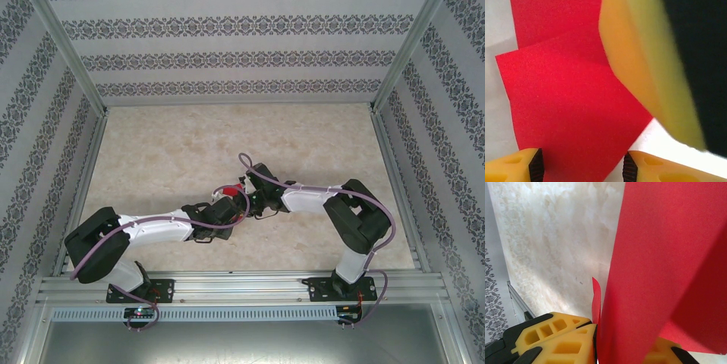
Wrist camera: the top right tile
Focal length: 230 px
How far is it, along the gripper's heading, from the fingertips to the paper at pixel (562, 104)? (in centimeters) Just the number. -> 2.1
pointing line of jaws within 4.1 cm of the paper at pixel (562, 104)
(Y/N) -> Y
